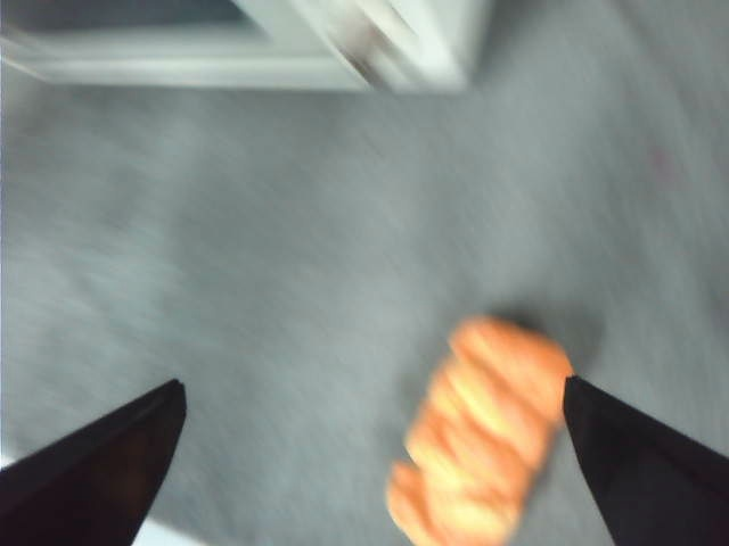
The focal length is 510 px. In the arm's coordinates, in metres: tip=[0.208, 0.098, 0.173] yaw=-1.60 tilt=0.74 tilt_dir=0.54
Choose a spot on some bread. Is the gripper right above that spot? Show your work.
Bread: at (484, 427)
Spot straight below the gripper: (493, 397)
Error right in the picture ≈ -0.005 m
Error up in the picture ≈ -0.013 m
Picture right, in the arm's axes = (cos(yaw), sin(yaw)) = (cos(-1.60), sin(-1.60)) = (-0.029, -1.000)
Picture up, in the arm's axes = (-sin(yaw), cos(yaw)) = (1.000, -0.029)
Move = error right * picture right + error up * picture up = -0.005 * (-0.029, -1.000) + (-0.013) * (1.000, -0.029) = (-0.013, 0.005) m
New position = tip + move = (0.208, 0.098) + (-0.013, 0.005) = (0.195, 0.103) m
Distance to move = sqrt((-0.013)^2 + 0.005^2) = 0.014 m
Lined up (within 0.02 m)? 0.014 < 0.02, so yes
